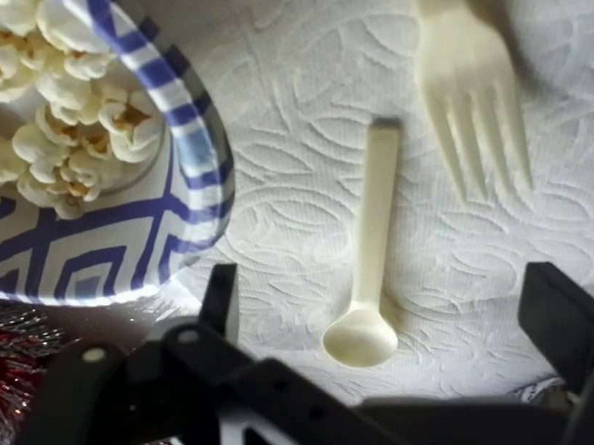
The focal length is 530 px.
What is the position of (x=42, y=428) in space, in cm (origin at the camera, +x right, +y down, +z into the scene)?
(-4.2, 3.4, 8.7)

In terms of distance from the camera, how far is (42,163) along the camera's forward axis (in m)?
0.171

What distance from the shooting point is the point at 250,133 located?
16.7 cm

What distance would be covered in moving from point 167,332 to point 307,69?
8.0cm

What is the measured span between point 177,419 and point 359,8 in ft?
0.350

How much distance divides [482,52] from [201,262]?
0.454 ft

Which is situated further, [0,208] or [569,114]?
[0,208]

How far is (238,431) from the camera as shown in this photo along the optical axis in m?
0.095

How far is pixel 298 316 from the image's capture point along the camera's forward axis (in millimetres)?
251

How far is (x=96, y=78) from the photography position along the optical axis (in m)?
0.148

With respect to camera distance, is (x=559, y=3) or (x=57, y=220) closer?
(x=559, y=3)

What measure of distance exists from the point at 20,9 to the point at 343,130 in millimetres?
94

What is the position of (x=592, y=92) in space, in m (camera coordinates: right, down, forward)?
(0.079, -0.035, 0.143)

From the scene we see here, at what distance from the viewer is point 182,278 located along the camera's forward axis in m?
0.235

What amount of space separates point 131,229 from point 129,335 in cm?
13.0

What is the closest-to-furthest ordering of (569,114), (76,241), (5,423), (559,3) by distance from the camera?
(559,3) < (569,114) < (76,241) < (5,423)

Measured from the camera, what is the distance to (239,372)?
0.095m

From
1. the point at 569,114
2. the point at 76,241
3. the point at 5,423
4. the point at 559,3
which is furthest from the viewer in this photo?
the point at 5,423

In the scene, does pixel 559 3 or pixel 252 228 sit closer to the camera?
pixel 559 3

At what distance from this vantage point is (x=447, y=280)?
21.6 centimetres

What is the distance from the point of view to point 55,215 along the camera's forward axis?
19.3 centimetres

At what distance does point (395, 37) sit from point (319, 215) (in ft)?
0.247

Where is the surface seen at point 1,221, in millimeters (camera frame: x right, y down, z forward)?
(-111, -1, 196)
